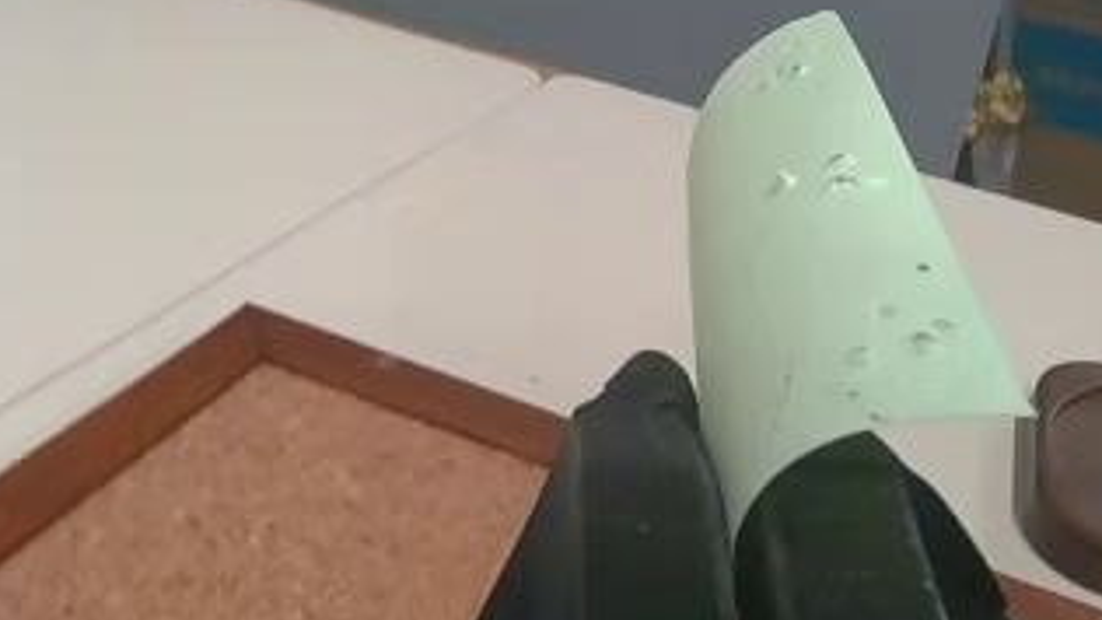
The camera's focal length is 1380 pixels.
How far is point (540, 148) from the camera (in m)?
0.50
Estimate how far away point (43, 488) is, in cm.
27.2
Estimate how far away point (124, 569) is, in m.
0.26
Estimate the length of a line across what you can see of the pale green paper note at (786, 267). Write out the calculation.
True size ≈ 1.8 cm
Edges: (693, 304), (934, 209)
Apparent size = √((934 - 693)² + (304 - 209)²) = 259 px
